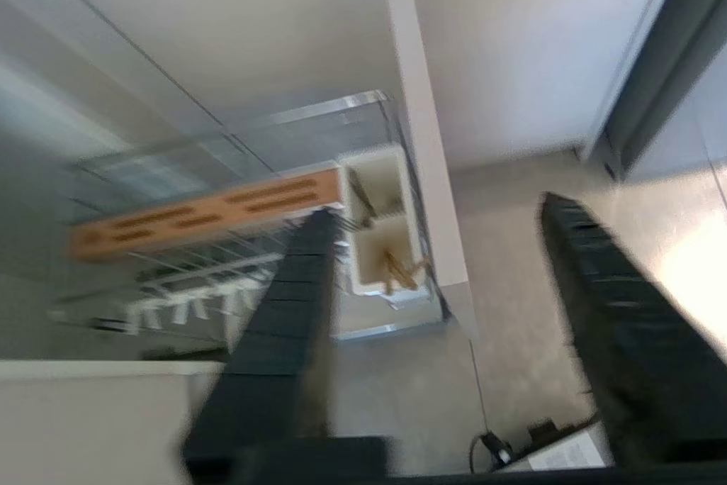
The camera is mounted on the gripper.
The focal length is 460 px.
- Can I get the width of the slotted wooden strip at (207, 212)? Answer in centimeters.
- roughly 5.1 centimeters
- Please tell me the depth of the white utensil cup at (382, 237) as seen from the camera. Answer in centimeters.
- roughly 49.5 centimeters
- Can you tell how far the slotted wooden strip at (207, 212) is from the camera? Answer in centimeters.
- roughly 54.4 centimeters
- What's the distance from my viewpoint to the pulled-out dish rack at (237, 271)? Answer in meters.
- roughly 0.614 meters
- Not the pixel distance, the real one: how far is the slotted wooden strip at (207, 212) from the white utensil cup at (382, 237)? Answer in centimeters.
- roughly 21.5 centimeters
